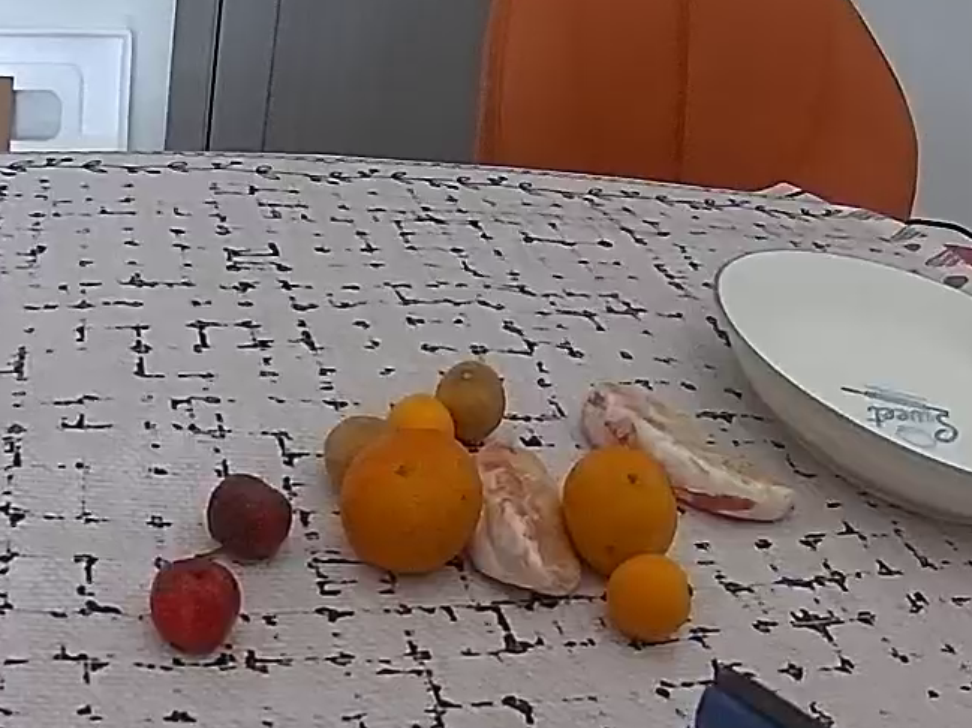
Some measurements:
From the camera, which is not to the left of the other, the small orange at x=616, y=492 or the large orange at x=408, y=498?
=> the small orange
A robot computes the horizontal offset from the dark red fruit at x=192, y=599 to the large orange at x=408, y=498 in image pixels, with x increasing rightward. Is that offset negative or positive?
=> positive
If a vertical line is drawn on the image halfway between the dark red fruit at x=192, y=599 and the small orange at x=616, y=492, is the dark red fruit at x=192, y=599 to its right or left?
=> left
